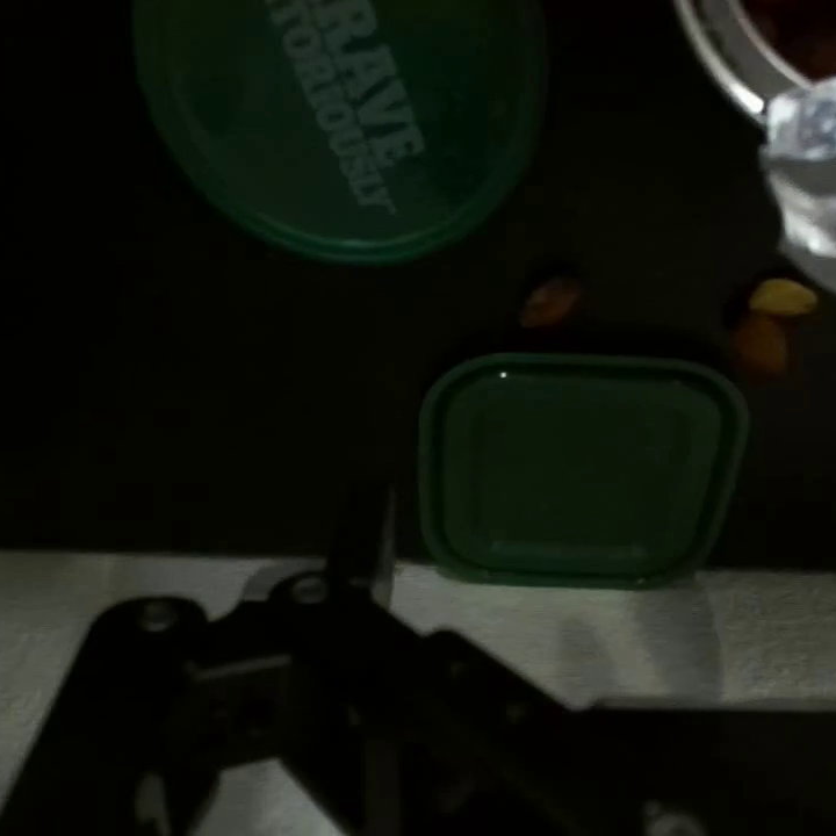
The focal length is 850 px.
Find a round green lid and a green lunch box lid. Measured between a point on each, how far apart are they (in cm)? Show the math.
Round green lid: pixel (350, 108), depth ≈ 18.6 cm
Green lunch box lid: pixel (582, 448), depth ≈ 24.5 cm
Gap in the image plane ≈ 9.7 cm
Depth gap = 24.5 - 18.6 = 5.9 cm
Total distance = sqrt(gap in the image plane^2 + depth gap^2) = sqrt(9.7^2 + 5.9^2) = 11.4 cm
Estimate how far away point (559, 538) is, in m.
0.270
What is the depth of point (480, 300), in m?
0.218
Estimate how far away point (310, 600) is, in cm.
11.3
